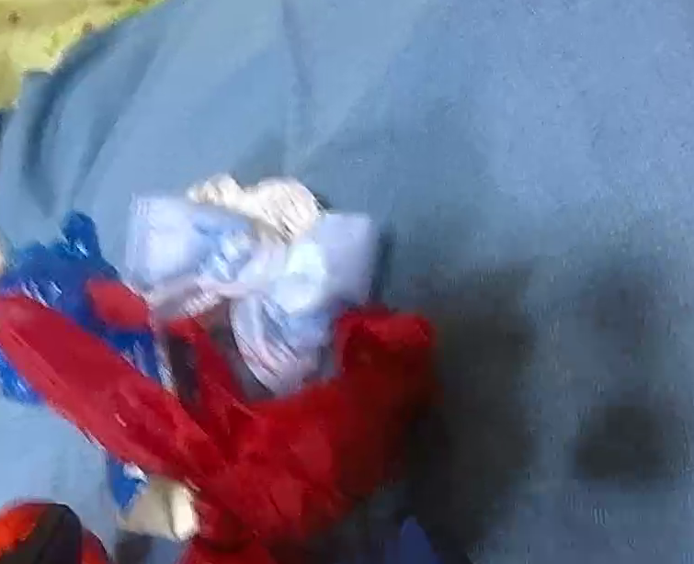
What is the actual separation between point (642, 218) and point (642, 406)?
0.170 ft

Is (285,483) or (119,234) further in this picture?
(119,234)

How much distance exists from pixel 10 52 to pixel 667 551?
1.134m

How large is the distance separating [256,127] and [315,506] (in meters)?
0.215

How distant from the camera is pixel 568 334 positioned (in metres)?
0.145

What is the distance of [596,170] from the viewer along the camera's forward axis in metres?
0.157

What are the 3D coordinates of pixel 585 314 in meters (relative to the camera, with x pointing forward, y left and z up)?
(0.144, -0.065, -0.007)

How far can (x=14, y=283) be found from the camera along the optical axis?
0.226 m

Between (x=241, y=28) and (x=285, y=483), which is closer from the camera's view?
(x=285, y=483)

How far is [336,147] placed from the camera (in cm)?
23.9

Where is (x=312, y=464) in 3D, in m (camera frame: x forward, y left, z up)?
(0.139, 0.008, -0.047)

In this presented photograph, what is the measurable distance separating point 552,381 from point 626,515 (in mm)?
41

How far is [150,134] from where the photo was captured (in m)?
0.433

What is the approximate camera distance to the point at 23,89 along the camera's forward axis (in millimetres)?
564

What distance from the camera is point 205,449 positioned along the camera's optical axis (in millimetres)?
143

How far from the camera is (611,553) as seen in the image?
113 millimetres
